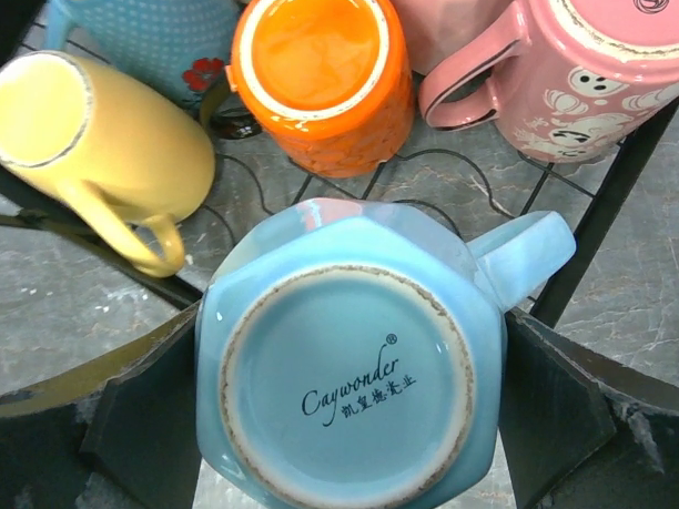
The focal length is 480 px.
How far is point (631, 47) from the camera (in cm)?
17.0
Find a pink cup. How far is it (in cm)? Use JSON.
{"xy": [595, 51], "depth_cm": 17.3}
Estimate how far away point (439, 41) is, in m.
0.254
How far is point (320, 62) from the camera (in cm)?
22.0
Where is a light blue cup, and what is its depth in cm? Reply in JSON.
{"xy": [350, 346], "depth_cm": 9.1}
